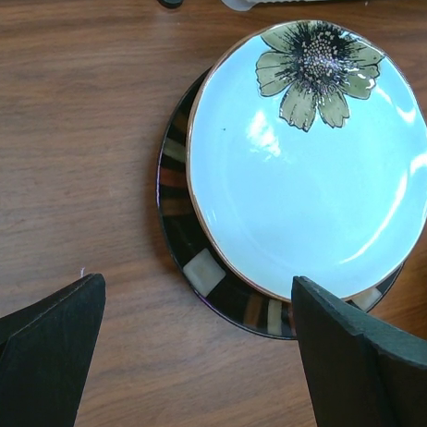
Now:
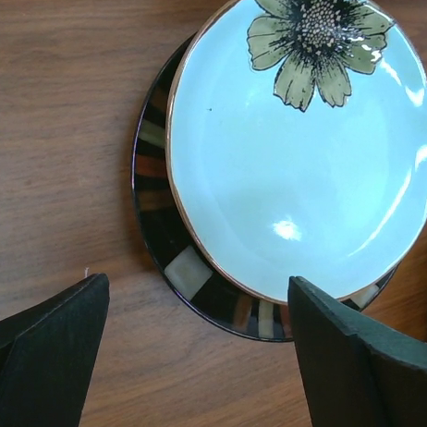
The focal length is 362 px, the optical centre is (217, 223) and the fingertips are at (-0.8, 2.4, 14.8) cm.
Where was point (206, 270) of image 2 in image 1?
[220, 271]
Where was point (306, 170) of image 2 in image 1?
[310, 183]
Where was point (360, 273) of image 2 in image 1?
[361, 276]
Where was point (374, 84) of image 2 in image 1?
[370, 108]
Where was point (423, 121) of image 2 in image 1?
[416, 138]
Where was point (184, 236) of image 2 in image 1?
[201, 238]
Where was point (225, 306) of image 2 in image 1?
[238, 304]
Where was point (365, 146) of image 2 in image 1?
[363, 161]
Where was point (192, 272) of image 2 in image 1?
[208, 271]
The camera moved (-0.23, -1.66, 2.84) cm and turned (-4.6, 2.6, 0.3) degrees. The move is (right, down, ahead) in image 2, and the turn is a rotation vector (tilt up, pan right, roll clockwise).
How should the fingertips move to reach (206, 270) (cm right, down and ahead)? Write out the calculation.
Same point in image 1: (220, 271)
Lens distortion: small
Corrected for the turn = (220, 271) rotated by (4.6, -2.6, -0.3) degrees = (204, 242)
Disparity in y = 242 - 270 = -28 px
Pixels from centre = 242 - 223 = 19 px
Depth = (focal length · move down - pixels from centre · move ahead) / disparity = (362 · (-1.66) - 19 · 2.84) / (-28) = (-600.92 - 53.96) / (-28) = -654.88 / (-28) = 23.4 cm
Right of the camera = (x - centre x) · depth / focal length = (206 - 217) · 23.4 / 362 = -0.7 cm
Down from the camera = (y - centre y) · depth / focal length = (270 - 223) · 23.4 / 362 = 3.0 cm
From the fingertips = (right, down, depth) - fingertips = (-0.7, 3.0, 23.4) - (-0.8, 2.4, 14.8) = (0.1, 0.6, 8.6) cm
Between the fingers? no
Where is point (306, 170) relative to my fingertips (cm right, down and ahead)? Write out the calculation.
Same point in image 1: (310, 183)
Lens distortion: small
Corrected for the turn = (310, 183) rotated by (4.6, -2.6, -0.3) degrees = (293, 153)
Disparity in y = 153 - 170 = -17 px
Pixels from centre = 153 - 223 = -70 px
Depth = (focal length · move down - pixels from centre · move ahead) / disparity = (362 · (-1.66) - (-70) · 2.84) / (-17) = (-600.92 - (-198.8)) / (-17) = -402.12 / (-17) = 23.7 cm
Right of the camera = (x - centre x) · depth / focal length = (306 - 217) · 23.7 / 362 = 5.8 cm
Down from the camera = (y - centre y) · depth / focal length = (170 - 223) · 23.7 / 362 = -3.5 cm
From the fingertips = (right, down, depth) - fingertips = (5.8, -3.5, 23.7) - (-0.8, 2.4, 14.8) = (6.6, -5.9, 8.9) cm
Between the fingers? no
